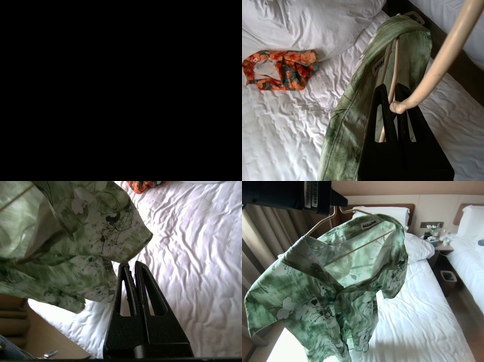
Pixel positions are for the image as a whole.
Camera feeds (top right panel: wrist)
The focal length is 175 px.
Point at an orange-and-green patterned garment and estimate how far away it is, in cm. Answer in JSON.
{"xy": [280, 69], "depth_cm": 94.4}
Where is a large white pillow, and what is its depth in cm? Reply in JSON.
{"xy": [292, 22], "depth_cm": 94.5}
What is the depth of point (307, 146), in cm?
84.3
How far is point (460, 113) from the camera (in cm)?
85.8
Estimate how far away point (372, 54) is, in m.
0.162
